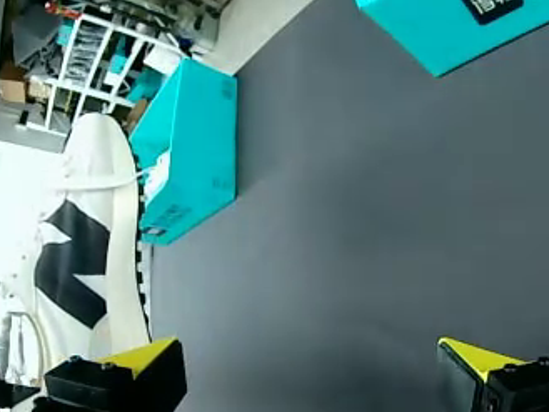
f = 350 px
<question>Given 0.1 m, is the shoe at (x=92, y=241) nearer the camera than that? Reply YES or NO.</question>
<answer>NO</answer>
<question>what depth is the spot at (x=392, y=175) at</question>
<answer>0.384 m</answer>
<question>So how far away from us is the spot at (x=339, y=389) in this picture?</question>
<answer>0.381 m</answer>
